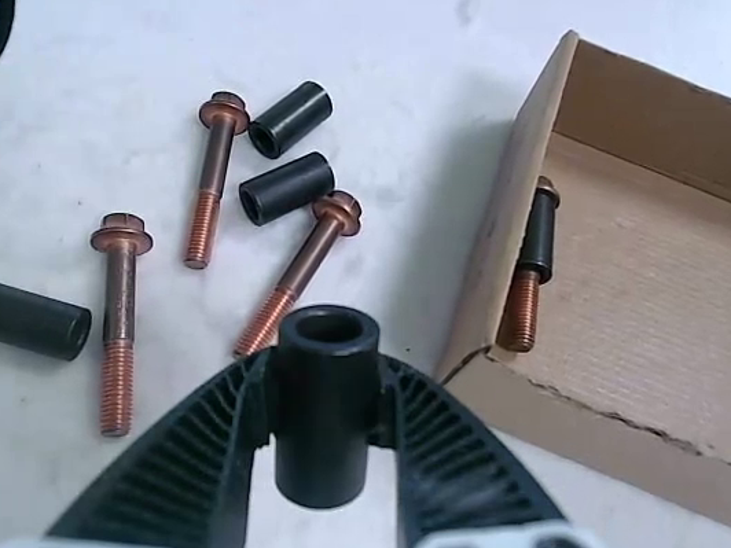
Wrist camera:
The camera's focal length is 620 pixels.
Question: Quick one: depth of the cardboard box @ (507, 239)? (in mm) Leave out the unit.
Answer: 208

Question: Find the distance between the held sleeve @ (318, 419) and the lone sleeve @ (28, 320). (in mm) Leave out the unit.
Answer: 123

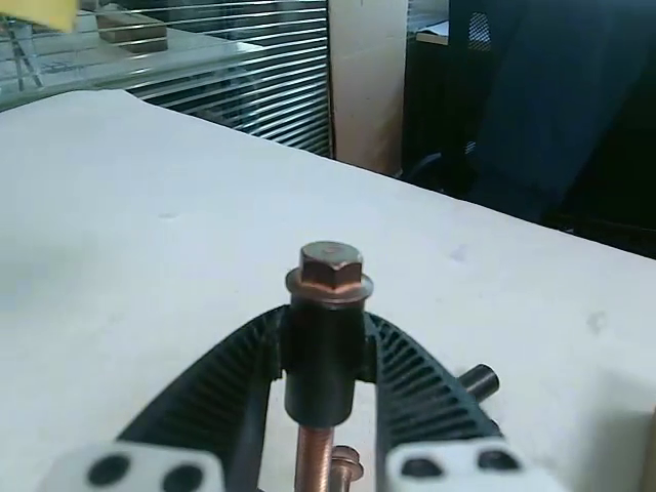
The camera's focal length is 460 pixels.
Question: Quick one: depth of the sleeve @ (320, 384)? (in mm) Leave out the unit.
Answer: 124

Question: Find the distance between the bolt @ (329, 275) and the sleeve @ (320, 384). (in mm) Leave out the unit.
Answer: 31

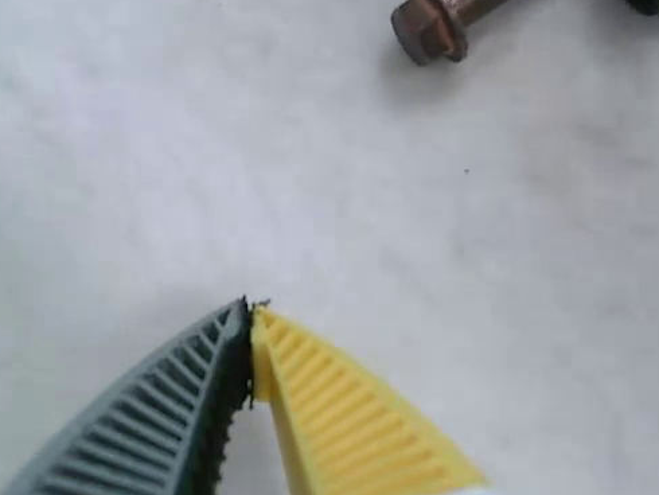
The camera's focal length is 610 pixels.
Question: Quick one: depth of the spot at (495, 210)? (in mm) Leave out the unit.
Answer: 139

Question: Find the distance between the spot at (163, 398) and the spot at (495, 210). (in mm) Leave out the unit.
Answer: 84

